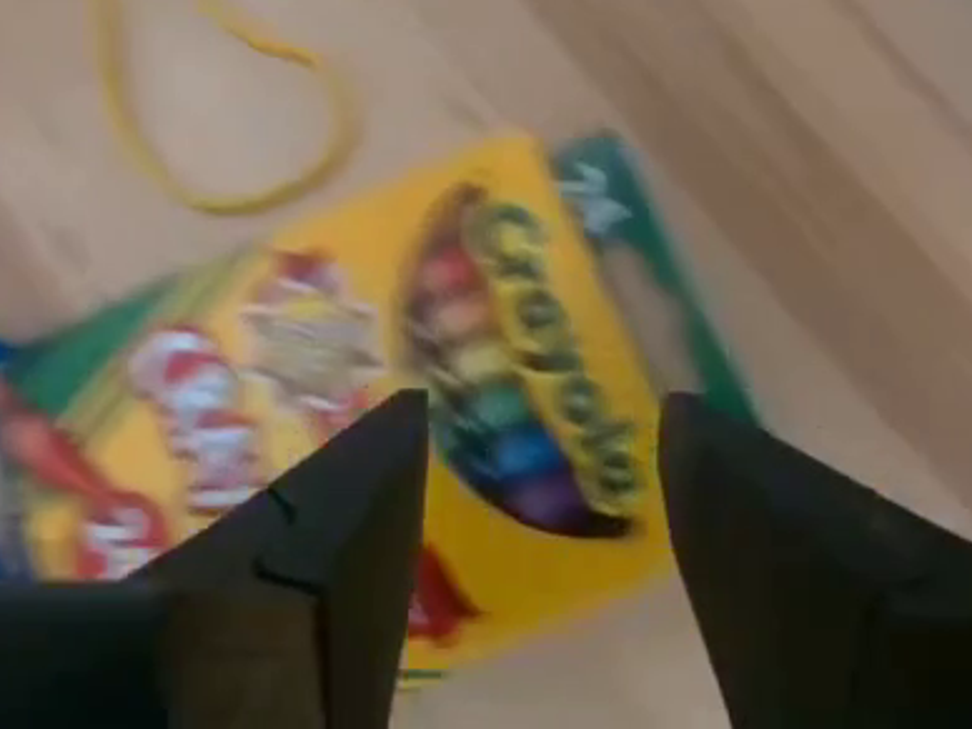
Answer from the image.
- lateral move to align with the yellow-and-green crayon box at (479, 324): Left 1.1 cm
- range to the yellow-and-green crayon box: 11.9 cm
